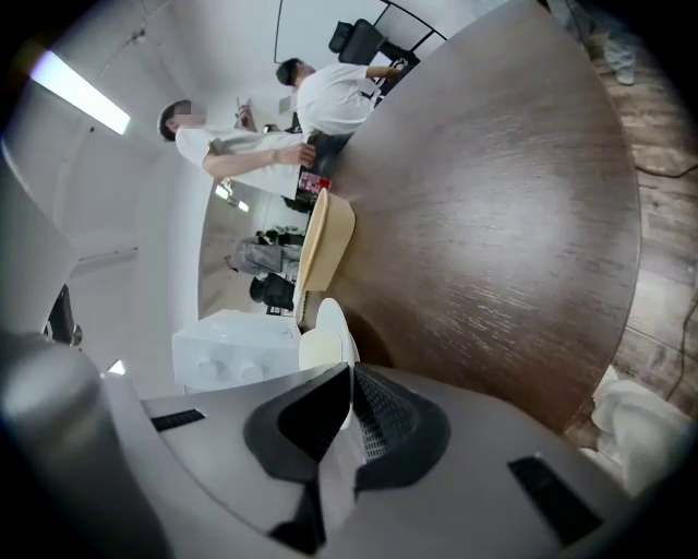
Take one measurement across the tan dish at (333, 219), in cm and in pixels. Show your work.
Physical span: about 14.5 cm
Edges: (309, 291), (340, 199)
Apparent span = sqrt((340 - 309)^2 + (291 - 199)^2) = 97 px
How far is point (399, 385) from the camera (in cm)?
7.3
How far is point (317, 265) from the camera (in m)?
0.228
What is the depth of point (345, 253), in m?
0.224
